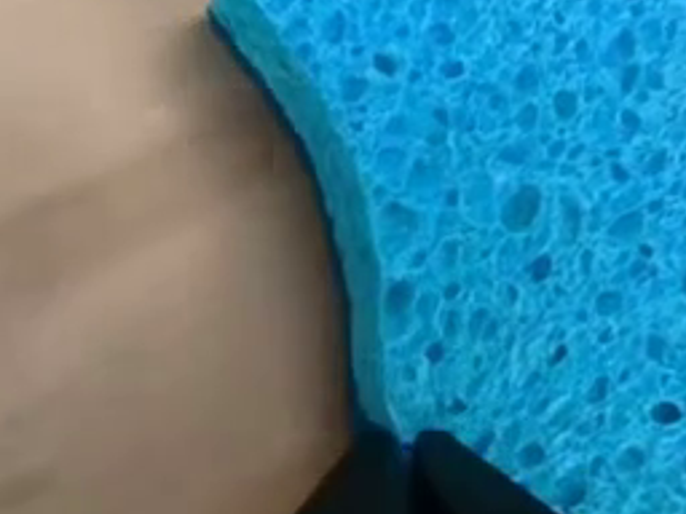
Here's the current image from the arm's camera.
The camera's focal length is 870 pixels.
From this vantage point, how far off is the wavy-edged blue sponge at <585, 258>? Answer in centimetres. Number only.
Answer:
11.5
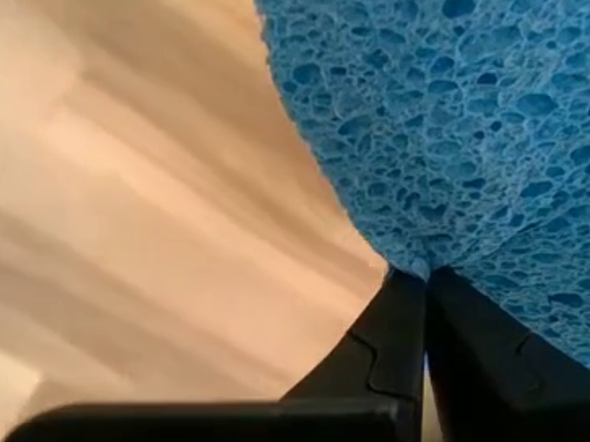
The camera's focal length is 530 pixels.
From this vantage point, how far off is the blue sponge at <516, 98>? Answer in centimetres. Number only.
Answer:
8.2
